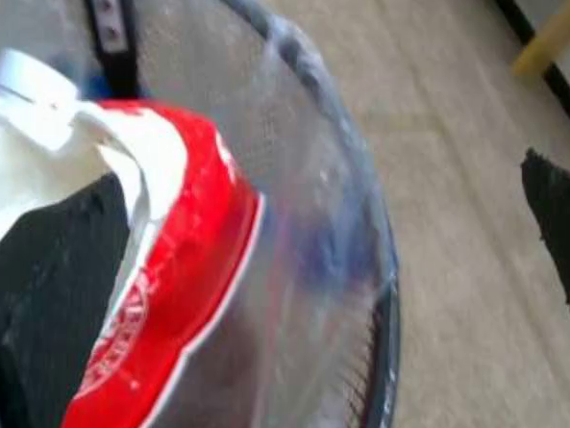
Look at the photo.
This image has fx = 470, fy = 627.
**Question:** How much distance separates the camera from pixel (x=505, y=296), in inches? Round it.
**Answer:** 36

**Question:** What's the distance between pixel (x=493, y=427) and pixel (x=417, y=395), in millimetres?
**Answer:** 151

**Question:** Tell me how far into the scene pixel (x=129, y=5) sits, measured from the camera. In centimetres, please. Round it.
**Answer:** 22

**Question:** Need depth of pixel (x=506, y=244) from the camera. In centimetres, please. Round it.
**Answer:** 100

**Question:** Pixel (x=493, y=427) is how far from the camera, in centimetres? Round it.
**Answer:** 75

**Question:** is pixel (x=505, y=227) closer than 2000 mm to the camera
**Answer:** yes

